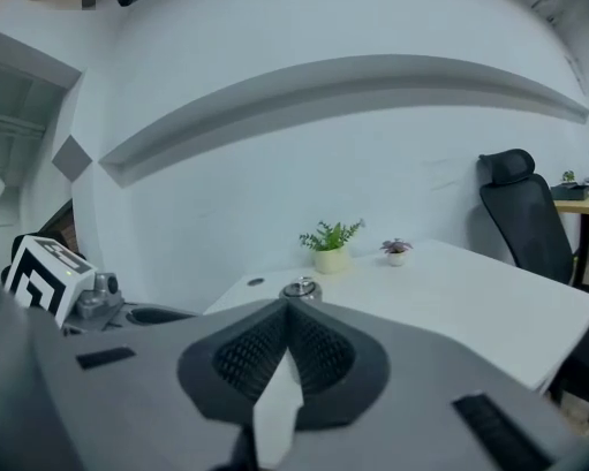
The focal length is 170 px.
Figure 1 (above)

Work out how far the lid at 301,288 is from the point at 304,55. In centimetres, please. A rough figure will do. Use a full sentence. The segment joining the lid at 301,288 and the point at 304,55 has a length of 71 centimeters.
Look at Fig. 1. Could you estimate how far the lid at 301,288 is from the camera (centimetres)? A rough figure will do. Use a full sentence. The lid at 301,288 lies at roughly 21 centimeters from the camera.
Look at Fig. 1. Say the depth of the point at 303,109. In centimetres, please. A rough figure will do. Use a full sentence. The distance from the camera to the point at 303,109 comes out to 60 centimeters.
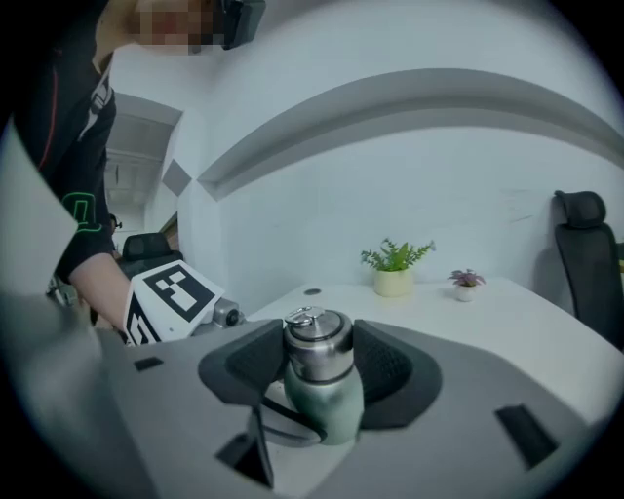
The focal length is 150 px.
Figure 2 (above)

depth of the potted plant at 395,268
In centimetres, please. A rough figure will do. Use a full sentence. The estimated depth of the potted plant at 395,268 from the camera is 42 centimeters.
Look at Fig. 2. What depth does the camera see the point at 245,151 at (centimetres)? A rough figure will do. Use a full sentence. The distance from the camera to the point at 245,151 comes out to 67 centimeters.
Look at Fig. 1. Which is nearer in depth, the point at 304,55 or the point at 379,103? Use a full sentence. Comparing the point at 304,55 and the point at 379,103, the smaller distance from the camera belongs to the point at 304,55.
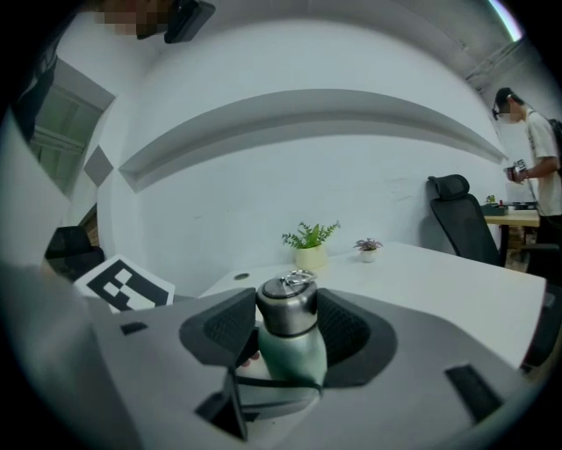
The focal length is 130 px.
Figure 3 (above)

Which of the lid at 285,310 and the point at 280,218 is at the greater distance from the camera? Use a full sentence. Comparing the lid at 285,310 with the point at 280,218, the object at greater depth is the point at 280,218.
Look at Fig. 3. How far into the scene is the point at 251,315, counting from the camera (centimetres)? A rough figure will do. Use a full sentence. Along the camera's viewing axis, the point at 251,315 is 10 centimeters out.
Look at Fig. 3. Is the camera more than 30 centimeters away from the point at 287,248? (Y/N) Y
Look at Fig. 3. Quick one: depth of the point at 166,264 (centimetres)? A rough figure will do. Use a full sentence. The distance from the camera to the point at 166,264 comes out to 63 centimeters.
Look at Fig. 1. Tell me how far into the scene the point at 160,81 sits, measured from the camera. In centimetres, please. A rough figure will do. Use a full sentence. The camera is separated from the point at 160,81 by 46 centimeters.
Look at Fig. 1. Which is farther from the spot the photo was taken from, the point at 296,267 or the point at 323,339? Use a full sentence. In terms of distance to the camera, between the point at 296,267 and the point at 323,339 the larger belongs to the point at 296,267.
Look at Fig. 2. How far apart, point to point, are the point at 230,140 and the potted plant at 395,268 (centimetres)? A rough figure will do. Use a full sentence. Taking depth into account, the point at 230,140 and the potted plant at 395,268 are 95 centimeters apart.
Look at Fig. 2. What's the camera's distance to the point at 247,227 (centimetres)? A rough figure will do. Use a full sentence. The point at 247,227 sits 81 centimeters from the camera.
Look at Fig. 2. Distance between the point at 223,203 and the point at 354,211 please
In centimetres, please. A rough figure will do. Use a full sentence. The point at 223,203 and the point at 354,211 are 89 centimeters apart.
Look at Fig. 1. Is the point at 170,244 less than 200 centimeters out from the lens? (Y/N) Y
